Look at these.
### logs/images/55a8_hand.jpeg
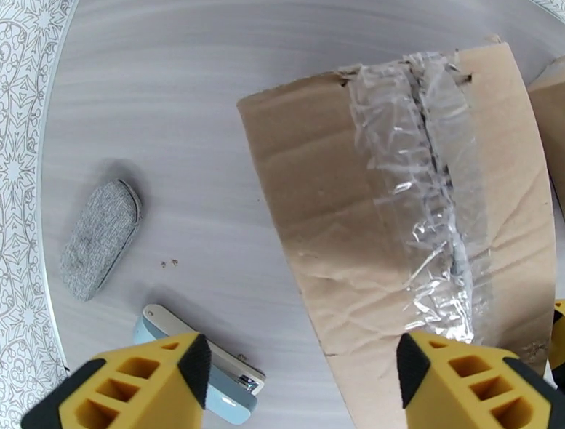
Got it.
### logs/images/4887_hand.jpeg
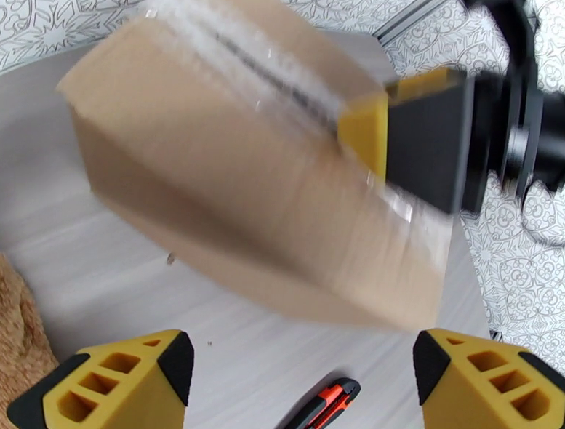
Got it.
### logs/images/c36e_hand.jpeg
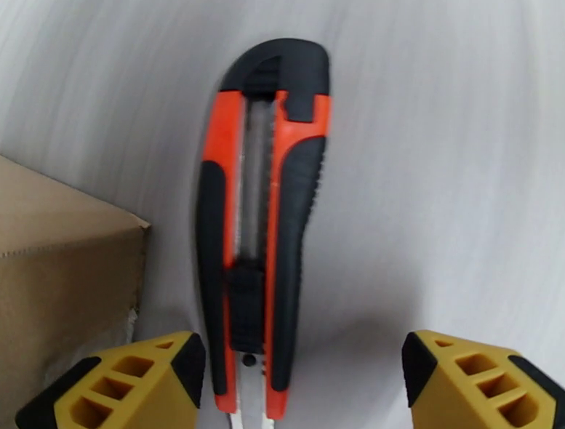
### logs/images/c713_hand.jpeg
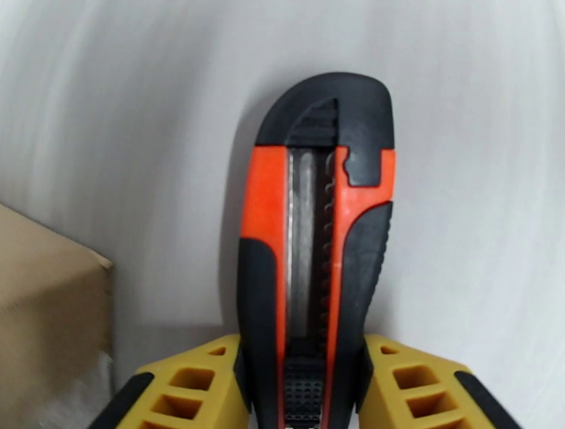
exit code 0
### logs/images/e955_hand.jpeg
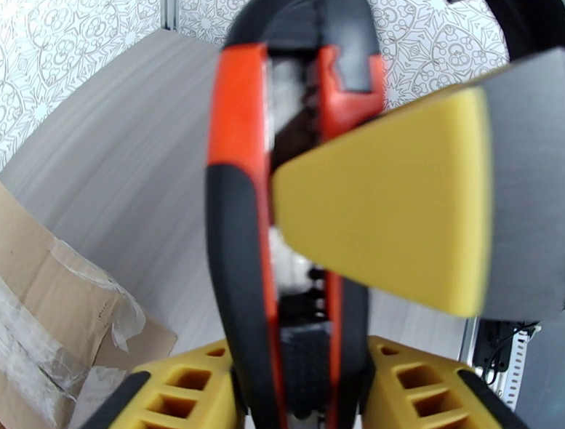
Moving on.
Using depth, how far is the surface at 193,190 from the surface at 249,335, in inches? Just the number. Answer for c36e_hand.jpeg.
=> 2
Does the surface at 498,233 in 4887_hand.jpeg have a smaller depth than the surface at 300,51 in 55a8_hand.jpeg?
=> No
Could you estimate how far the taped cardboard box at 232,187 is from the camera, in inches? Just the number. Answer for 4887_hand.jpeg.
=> 5
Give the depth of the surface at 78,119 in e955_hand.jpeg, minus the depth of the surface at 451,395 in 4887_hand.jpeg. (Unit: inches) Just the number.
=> 12
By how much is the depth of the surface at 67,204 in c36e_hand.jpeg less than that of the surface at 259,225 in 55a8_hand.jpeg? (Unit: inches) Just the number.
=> 8
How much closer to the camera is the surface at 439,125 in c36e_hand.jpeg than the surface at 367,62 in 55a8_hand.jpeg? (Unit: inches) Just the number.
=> 6
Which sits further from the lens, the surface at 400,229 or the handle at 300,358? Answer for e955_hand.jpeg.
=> handle at 300,358
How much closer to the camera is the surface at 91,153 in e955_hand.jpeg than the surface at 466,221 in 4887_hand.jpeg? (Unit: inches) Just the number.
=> 8
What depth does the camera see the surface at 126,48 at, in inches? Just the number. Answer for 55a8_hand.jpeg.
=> 10
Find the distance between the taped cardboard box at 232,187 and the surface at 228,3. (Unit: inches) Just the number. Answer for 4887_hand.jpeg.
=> 4
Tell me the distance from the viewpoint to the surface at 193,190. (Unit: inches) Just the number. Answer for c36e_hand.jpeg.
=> 4
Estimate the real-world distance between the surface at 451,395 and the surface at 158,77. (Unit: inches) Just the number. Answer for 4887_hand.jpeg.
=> 6
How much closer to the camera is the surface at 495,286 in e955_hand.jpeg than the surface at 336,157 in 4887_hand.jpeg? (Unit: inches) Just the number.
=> 4
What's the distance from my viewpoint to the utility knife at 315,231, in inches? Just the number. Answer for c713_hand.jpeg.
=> 3
